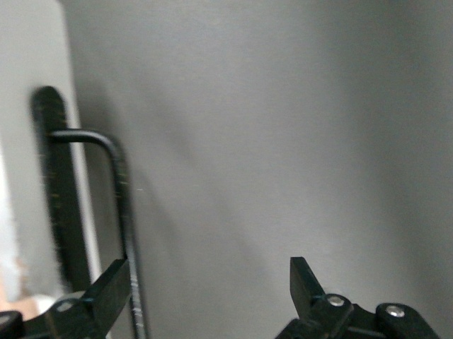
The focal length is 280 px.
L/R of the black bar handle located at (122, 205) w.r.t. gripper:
Left
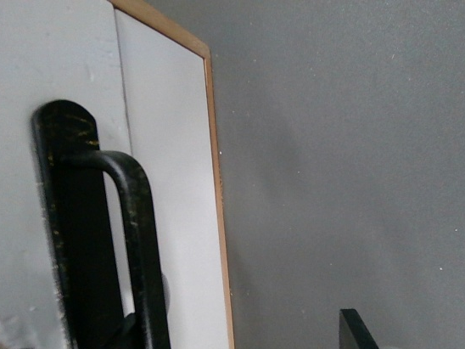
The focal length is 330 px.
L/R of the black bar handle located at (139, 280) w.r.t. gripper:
Left
